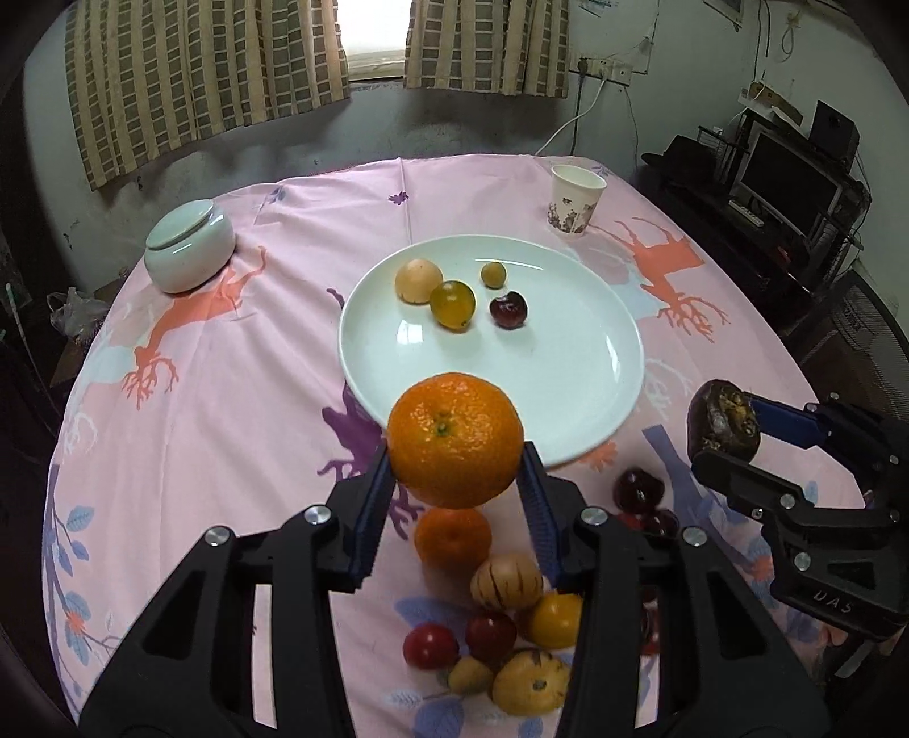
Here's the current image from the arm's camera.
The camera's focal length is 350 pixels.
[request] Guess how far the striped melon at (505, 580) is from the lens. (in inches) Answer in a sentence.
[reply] The camera is separated from the striped melon at (505, 580) by 6.1 in.
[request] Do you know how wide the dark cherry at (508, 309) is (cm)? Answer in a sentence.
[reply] Width-wise, the dark cherry at (508, 309) comes in at 3.3 cm.
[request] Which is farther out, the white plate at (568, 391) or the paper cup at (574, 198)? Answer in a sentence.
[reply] Of the white plate at (568, 391) and the paper cup at (574, 198), the camera is farther from the paper cup.
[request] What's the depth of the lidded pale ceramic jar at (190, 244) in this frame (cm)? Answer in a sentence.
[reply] From the lens, the lidded pale ceramic jar at (190, 244) is about 31.4 cm away.
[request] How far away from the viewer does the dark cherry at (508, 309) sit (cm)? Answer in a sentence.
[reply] The range from the camera to the dark cherry at (508, 309) is 29.8 cm.
